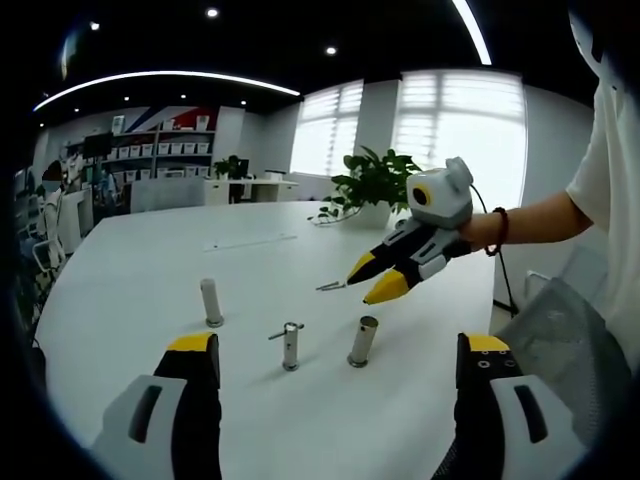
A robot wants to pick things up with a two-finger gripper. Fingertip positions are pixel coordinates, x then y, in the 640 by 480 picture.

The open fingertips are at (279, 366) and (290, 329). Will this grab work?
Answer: Yes

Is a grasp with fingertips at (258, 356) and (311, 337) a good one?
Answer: Yes

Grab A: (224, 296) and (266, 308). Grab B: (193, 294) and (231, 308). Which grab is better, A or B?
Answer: B

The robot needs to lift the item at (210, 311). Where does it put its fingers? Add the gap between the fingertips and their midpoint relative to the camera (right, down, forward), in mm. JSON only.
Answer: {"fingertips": [[195, 304], [225, 300]], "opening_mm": 42, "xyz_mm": [-159, 75, 232]}

